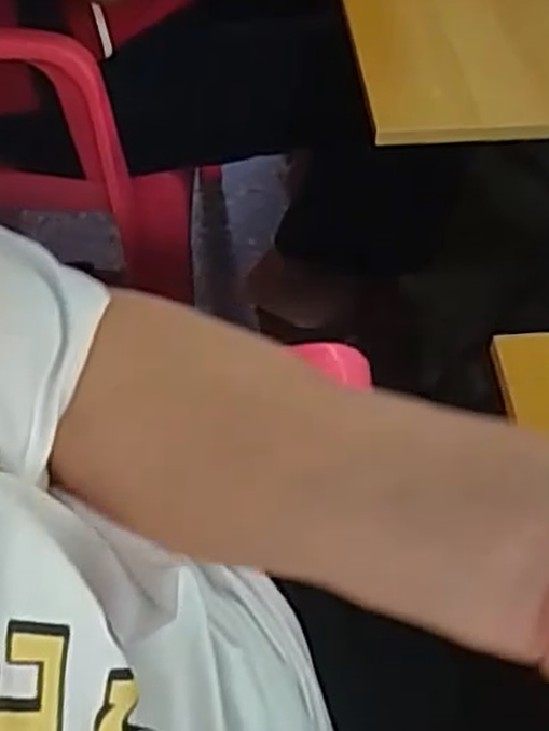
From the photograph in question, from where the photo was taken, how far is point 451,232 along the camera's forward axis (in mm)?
1241

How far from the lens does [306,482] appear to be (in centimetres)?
26.8

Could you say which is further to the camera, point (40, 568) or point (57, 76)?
point (57, 76)

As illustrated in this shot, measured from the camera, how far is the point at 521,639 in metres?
0.228

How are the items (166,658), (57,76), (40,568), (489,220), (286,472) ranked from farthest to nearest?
(489,220)
(57,76)
(166,658)
(286,472)
(40,568)

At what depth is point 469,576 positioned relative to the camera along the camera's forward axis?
23.5 centimetres

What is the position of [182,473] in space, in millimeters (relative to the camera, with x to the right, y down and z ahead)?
(-30, 35, 295)

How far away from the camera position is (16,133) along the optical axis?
0.835 meters

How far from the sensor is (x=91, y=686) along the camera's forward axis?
0.820 ft

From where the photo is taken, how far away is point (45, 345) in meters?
0.305

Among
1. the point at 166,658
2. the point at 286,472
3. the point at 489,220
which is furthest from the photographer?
the point at 489,220

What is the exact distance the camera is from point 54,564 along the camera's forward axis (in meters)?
0.251

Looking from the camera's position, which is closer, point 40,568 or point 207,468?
point 40,568

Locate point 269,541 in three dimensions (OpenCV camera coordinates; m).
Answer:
(-0.001, 0.056, 0.287)

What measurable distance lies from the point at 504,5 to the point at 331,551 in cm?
61.2

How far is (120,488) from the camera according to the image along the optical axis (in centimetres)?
32.0

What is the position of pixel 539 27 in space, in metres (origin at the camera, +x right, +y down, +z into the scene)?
(0.225, -0.287, 0.693)

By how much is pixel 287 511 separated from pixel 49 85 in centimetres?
62.3

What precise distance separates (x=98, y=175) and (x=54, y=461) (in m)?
0.576

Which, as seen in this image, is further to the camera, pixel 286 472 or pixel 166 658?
pixel 166 658

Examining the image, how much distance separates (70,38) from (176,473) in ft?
1.860

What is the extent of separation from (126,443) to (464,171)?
979mm

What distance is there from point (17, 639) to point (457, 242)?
3.591 ft
